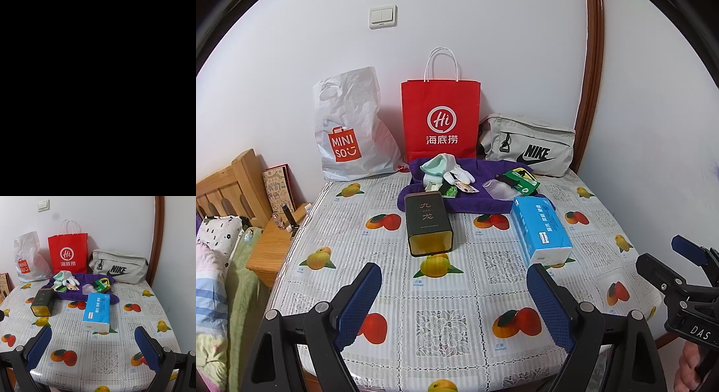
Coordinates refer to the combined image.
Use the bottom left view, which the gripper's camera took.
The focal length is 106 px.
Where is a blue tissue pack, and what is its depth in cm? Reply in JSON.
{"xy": [97, 311], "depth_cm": 35.4}
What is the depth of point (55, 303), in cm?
47.1
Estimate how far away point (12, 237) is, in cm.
56.5
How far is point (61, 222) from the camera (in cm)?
55.6
